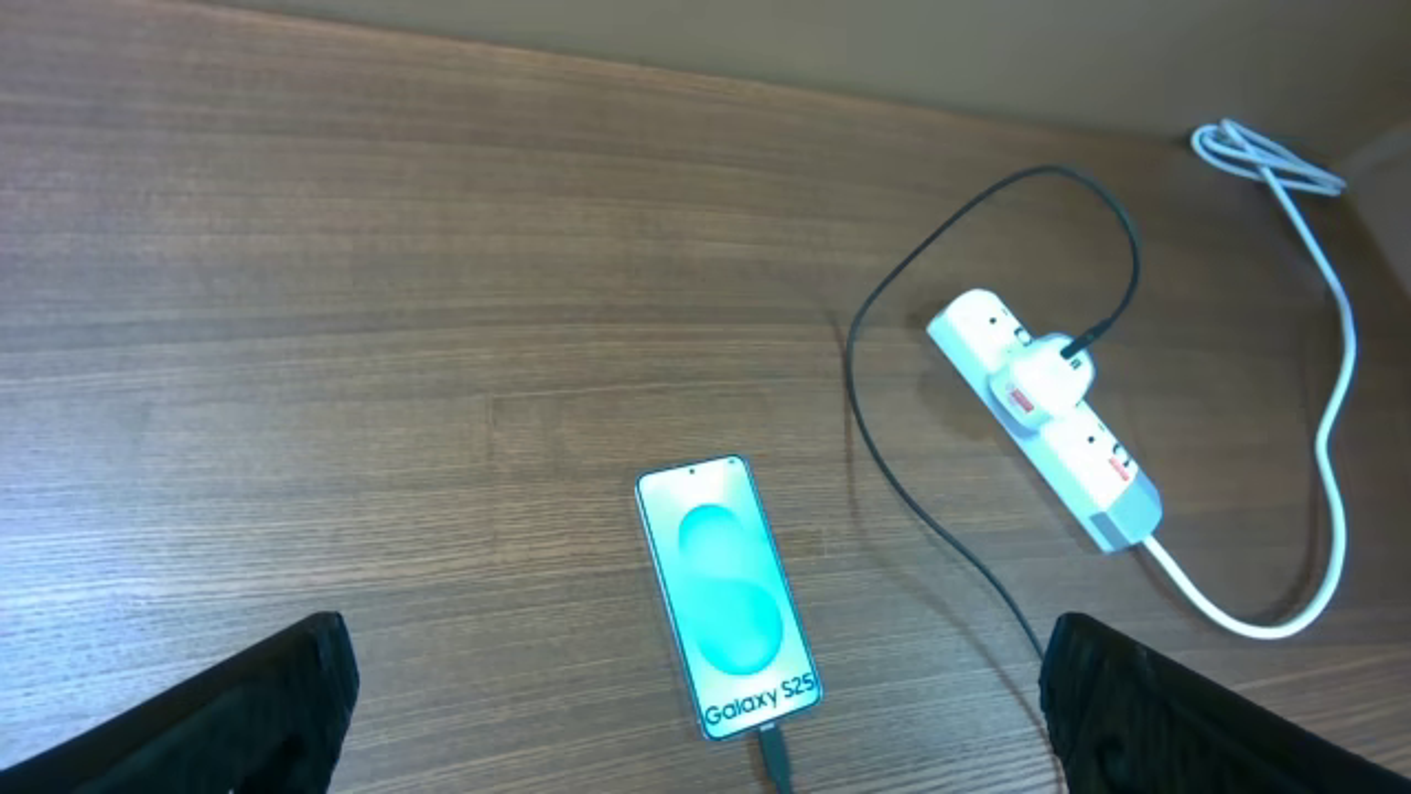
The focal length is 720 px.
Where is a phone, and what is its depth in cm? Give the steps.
Location: (746, 660)
Opposite edges: (681, 466), (766, 721)
Size in pixels = sqrt((766 - 681)^2 + (721 - 466)^2) = 269 px
Real size: about 14.5 cm
Depth = focal length * real size / size in pixels = 720 * 14.5 / 269 = 38.8 cm
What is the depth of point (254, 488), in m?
0.35
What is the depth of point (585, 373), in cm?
43.3
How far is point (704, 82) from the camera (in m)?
0.57
